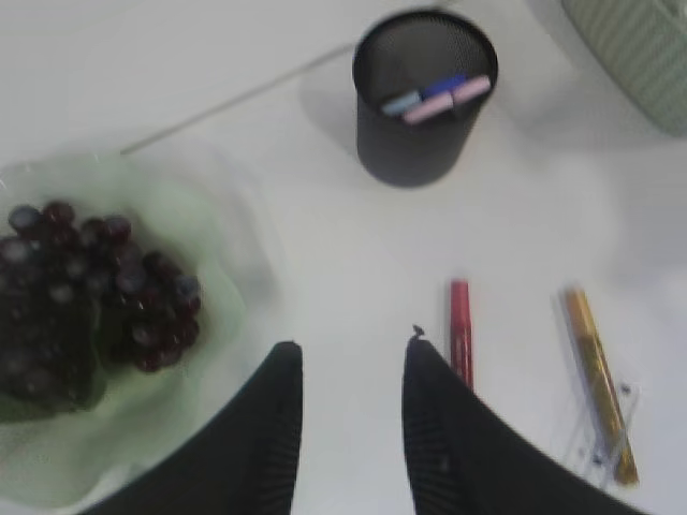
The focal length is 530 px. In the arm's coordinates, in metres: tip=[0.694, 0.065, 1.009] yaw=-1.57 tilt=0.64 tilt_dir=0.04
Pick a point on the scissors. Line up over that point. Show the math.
Scissors: at (626, 438)
Going straight down, the gripper lands at: (357, 383)
Gap right in the image ≈ 0.167 m
Gap up in the image ≈ -0.029 m
Image right, in the arm's axes = (cos(yaw), sin(yaw)) = (cos(-1.57), sin(-1.57)) = (0.001, -1.000)
Image up, in the arm's axes = (-sin(yaw), cos(yaw)) = (1.000, 0.001)
Move = gap right * image right + gap up * image up = 0.167 * (0.001, -1.000) + (-0.029) * (1.000, 0.001) = (-0.029, -0.167) m
Target = tip + move = (0.694, 0.065) + (-0.029, -0.167) = (0.665, -0.102) m
Length of the move = sqrt((-0.029)^2 + (-0.167)^2) = 0.169 m
Lined up already (within 0.02 m)? 0.169 >= 0.02, so no
